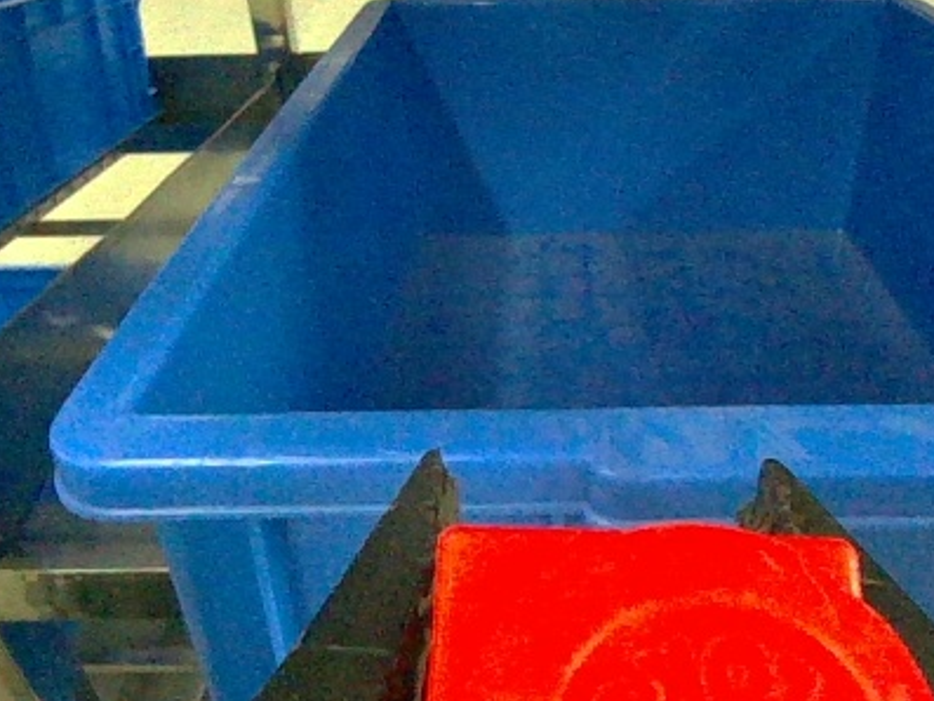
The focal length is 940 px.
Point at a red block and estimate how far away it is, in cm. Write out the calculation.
Position in the image: (674, 678)
Endpoints: (427, 669), (921, 669)
Size in pixels = 921 - 427 = 494 px
True size ~ 3.4 cm
Depth = focal length * true size / size in pixels = 940 * 3.4 / 494 = 6.5 cm
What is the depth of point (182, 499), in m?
0.197
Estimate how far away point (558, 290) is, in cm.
60.9
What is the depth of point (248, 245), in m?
0.305
